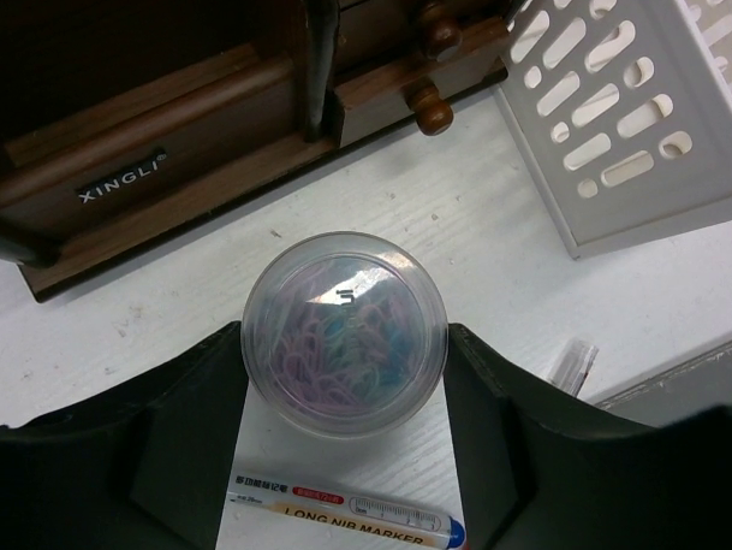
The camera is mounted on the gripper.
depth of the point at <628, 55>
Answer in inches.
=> Around 5.5 inches
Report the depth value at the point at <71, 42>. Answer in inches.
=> Around 5.4 inches
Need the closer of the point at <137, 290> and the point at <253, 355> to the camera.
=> The point at <253, 355>
